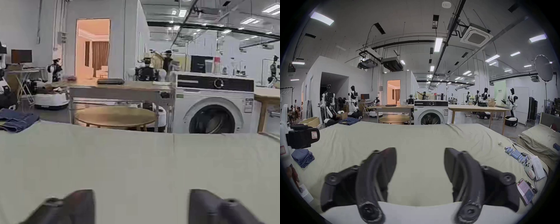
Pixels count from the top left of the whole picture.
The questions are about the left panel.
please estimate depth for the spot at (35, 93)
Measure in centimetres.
Measured from the camera, the spot at (35, 93) is 412.2 centimetres away.
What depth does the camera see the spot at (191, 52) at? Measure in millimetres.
The spot at (191, 52) sits 7879 millimetres from the camera.
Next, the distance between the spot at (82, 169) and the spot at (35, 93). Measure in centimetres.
The actual distance between the spot at (82, 169) and the spot at (35, 93) is close to 416.8 centimetres.
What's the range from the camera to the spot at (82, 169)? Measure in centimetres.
In this image, the depth of the spot at (82, 169) is roughly 58.7 centimetres.
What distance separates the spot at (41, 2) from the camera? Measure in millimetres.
Measured from the camera, the spot at (41, 2) is 5261 millimetres away.
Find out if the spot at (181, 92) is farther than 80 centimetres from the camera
yes
